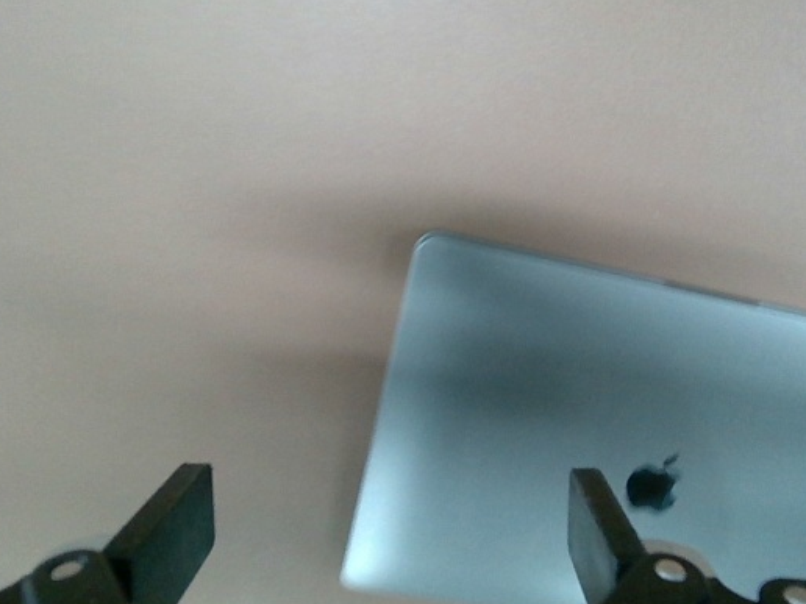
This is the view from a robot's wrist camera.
The gap from the gripper tips to the lid at (x=630, y=415) is around 0.197m.
